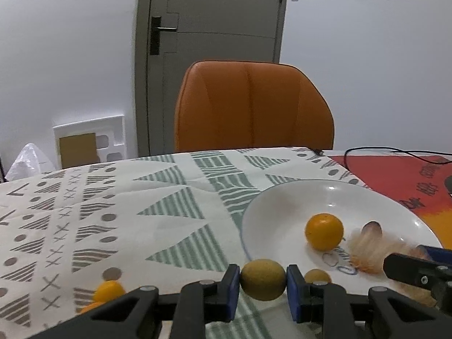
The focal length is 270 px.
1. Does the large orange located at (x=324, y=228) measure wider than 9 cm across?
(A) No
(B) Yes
(A)
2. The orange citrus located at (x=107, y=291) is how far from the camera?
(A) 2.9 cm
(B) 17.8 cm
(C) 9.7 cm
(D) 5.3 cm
(B)
